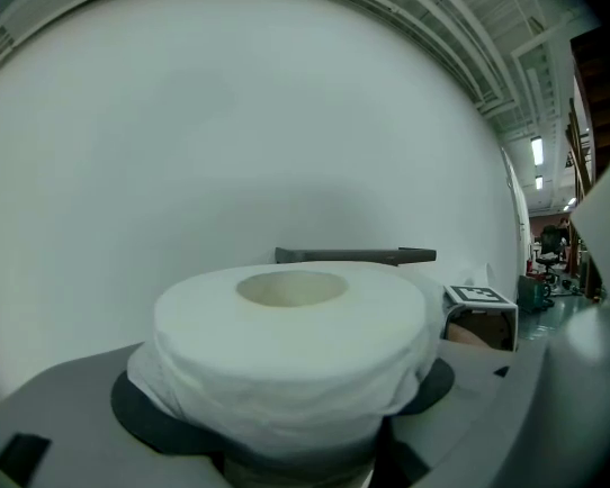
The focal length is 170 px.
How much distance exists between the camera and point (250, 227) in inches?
10.25

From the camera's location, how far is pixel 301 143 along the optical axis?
30.2 centimetres

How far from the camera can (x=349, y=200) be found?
33.4 centimetres

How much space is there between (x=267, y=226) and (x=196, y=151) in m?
0.179

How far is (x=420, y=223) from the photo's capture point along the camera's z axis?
422mm

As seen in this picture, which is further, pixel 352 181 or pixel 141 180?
pixel 352 181

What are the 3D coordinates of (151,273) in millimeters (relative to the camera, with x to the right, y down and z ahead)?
(-234, 45, 199)

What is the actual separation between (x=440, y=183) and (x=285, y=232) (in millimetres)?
575

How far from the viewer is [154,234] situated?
0.204m

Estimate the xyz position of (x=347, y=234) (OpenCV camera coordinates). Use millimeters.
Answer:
(82, -19, 326)

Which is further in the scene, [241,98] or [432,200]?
[432,200]

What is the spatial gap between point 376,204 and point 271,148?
24.6 centimetres

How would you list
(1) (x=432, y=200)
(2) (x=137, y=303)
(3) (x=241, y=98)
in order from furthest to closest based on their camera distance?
(1) (x=432, y=200)
(3) (x=241, y=98)
(2) (x=137, y=303)

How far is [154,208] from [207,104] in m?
0.220

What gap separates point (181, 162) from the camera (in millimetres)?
222

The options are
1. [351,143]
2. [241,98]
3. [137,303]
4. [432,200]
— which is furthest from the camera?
[432,200]

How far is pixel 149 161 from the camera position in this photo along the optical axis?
200mm

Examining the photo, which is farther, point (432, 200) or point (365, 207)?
point (432, 200)

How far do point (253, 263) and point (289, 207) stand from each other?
113mm

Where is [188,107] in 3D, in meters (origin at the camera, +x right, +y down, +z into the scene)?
(-0.211, -0.259, 0.224)

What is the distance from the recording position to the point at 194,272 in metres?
0.225

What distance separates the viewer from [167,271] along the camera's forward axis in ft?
0.687

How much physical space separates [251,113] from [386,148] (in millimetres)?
336
